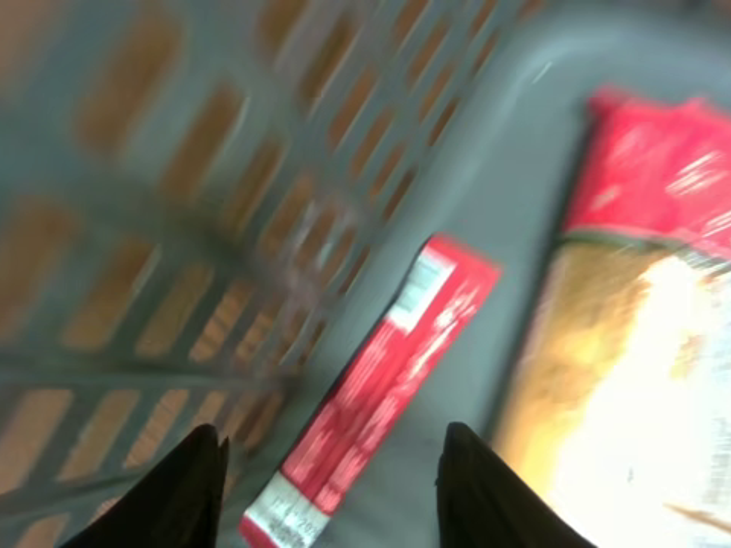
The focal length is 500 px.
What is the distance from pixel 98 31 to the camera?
0.077 metres

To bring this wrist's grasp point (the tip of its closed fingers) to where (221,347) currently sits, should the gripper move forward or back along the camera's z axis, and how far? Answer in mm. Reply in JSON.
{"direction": "forward", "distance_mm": 60}

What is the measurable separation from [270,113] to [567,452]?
155 millimetres

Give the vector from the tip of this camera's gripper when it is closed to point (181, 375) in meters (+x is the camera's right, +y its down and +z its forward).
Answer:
(-0.045, -0.004, 0.047)

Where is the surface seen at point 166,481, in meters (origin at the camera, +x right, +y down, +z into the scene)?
(-0.028, 0.030, 0.068)

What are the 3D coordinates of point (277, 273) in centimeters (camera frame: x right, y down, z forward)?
(-3.0, 0.0, 16.5)

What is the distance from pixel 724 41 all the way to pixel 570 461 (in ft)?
0.598

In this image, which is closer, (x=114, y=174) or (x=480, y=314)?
(x=114, y=174)

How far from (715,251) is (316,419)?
0.561 ft

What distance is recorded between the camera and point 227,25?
10.0 centimetres

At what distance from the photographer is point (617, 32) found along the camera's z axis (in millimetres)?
226

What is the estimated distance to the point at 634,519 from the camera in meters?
0.182

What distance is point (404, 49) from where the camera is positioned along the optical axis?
16.8 centimetres

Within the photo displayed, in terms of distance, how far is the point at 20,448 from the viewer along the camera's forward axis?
10.0 cm

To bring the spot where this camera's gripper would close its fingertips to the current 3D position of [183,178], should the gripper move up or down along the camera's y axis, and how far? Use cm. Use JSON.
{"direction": "up", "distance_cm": 5.5}

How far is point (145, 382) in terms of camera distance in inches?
5.05

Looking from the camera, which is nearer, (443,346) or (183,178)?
(183,178)

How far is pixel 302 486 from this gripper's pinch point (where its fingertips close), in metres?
0.135

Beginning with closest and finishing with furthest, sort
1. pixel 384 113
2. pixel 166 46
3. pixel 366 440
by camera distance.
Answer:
pixel 166 46 → pixel 384 113 → pixel 366 440

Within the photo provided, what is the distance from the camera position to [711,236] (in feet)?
0.640

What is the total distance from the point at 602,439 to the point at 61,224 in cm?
18.5

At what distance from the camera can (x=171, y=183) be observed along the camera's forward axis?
0.106 m

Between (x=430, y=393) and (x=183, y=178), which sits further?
(x=430, y=393)

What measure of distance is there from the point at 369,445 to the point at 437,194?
0.117m

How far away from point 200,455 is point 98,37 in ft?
0.231

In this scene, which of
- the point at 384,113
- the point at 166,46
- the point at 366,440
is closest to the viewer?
the point at 166,46

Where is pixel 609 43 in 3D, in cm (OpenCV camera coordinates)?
(10.8, -10.3, 22.9)
